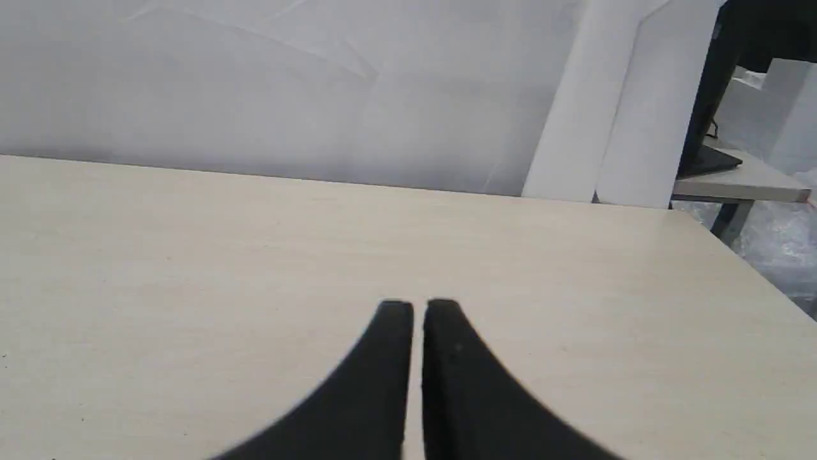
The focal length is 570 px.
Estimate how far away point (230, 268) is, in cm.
50.5
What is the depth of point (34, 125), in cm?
66.5
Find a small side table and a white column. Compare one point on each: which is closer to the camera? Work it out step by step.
Small side table: at (740, 179), depth ≈ 99.4 cm
White column: at (613, 103), depth ≈ 72.8 cm
Depths: 72.8 < 99.4
Closer: white column
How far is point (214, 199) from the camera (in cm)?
62.4
